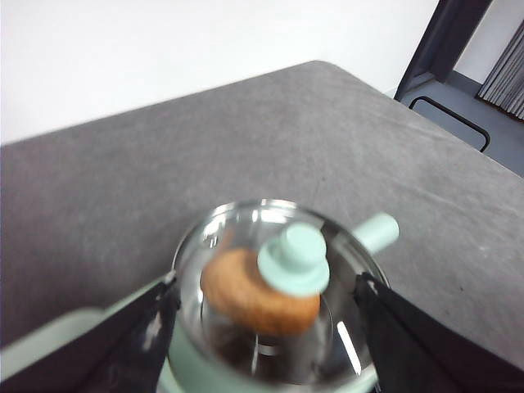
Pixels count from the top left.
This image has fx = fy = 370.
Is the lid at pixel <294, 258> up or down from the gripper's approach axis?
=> down
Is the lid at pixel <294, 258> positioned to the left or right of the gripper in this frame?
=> right
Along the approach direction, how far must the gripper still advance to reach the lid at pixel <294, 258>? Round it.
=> about 10 cm
